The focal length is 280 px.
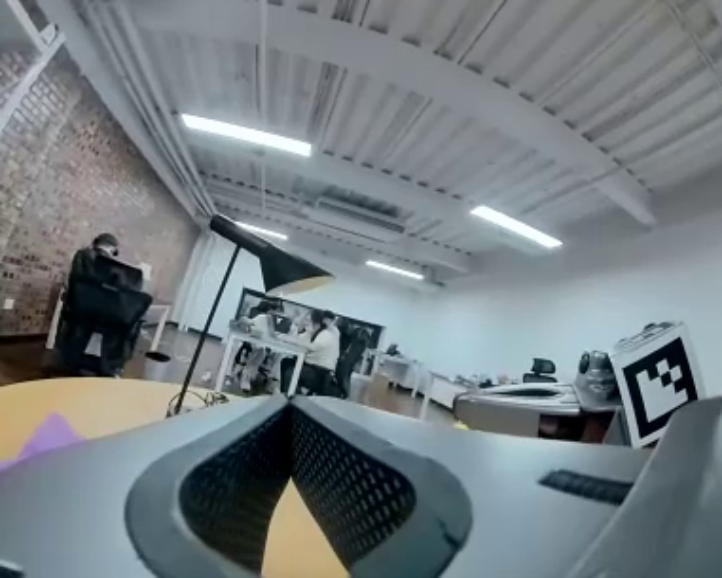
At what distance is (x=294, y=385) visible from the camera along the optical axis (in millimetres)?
2775

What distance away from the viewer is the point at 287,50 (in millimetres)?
1467

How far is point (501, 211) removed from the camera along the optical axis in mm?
2670

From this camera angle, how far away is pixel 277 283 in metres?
0.538

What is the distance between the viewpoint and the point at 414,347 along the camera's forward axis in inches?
252.05

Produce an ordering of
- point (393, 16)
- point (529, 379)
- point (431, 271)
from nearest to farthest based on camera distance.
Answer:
point (393, 16), point (529, 379), point (431, 271)

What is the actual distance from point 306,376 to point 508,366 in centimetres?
322.7

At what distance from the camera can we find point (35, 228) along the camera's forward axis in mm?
1377

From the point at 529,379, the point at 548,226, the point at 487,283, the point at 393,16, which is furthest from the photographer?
the point at 487,283

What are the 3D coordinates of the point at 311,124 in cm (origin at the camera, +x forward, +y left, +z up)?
(271.2, 47.0, 174.3)

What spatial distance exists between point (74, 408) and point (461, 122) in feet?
9.913

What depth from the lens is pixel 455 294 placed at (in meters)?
6.098

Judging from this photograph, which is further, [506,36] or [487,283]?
[487,283]

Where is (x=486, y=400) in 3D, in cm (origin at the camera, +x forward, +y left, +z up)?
(23.0, -10.2, -9.1)

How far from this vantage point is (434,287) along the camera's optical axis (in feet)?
20.563

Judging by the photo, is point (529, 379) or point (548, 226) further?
point (548, 226)

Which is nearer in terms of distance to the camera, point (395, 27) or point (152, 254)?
point (395, 27)

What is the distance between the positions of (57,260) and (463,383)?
4564mm

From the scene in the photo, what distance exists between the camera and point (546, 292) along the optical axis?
13.344 ft

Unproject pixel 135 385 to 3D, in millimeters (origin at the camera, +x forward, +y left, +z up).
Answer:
(601, 569, -276)

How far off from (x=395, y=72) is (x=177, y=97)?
2.532 m

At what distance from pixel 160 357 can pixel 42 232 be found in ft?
5.264

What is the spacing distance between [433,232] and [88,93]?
5.175 meters
